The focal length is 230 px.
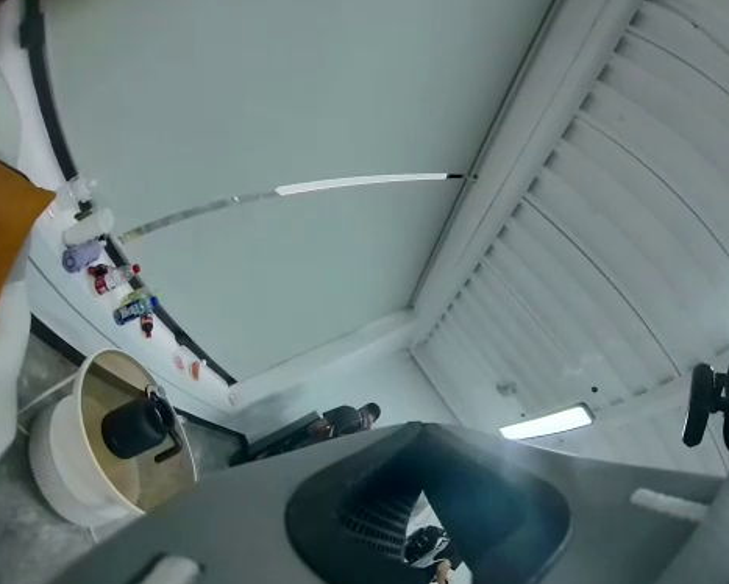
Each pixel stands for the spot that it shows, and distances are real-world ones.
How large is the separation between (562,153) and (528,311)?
4.411 ft

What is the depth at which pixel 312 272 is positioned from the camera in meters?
1.607

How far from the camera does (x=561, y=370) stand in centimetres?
158.9

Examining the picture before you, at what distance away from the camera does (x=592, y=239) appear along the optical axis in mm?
1146

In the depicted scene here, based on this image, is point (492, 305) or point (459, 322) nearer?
point (492, 305)

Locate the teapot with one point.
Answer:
[138,427]

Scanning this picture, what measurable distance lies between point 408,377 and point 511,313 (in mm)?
2005

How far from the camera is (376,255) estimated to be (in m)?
1.824

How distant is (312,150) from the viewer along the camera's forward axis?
995 millimetres

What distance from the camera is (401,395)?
325.4cm

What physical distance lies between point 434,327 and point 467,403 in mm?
1300

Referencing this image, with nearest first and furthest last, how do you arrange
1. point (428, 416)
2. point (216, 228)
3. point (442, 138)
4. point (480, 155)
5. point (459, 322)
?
point (216, 228)
point (442, 138)
point (480, 155)
point (459, 322)
point (428, 416)

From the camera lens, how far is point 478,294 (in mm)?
2285

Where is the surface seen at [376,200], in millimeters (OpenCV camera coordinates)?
(62, -554, 1402)

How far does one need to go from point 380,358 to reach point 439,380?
3.295ft

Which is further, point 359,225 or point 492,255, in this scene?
point 492,255

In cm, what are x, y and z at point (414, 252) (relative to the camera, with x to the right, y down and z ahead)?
(43.2, -35.9, 204.6)

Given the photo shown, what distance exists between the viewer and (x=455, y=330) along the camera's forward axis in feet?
9.188
